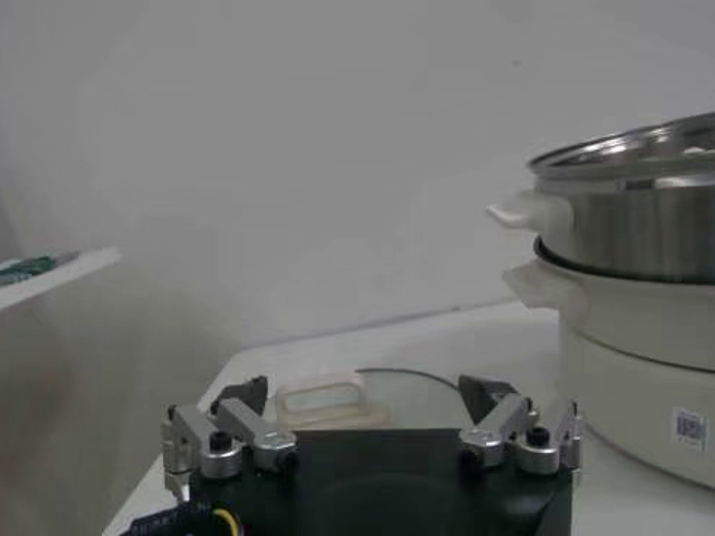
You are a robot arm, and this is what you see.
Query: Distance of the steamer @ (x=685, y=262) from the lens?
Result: 11.0 in.
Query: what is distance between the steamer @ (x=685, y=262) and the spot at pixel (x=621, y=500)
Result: 6.3 in.
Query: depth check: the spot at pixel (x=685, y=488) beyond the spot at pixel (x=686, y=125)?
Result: Nope.
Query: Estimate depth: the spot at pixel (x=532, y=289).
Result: 14.6 in.
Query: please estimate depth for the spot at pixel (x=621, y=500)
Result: 12.6 in.
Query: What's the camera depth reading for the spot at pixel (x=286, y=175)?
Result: 27.9 in.
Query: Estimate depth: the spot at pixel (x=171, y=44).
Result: 26.6 in.
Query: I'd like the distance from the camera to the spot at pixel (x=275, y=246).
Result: 28.9 in.
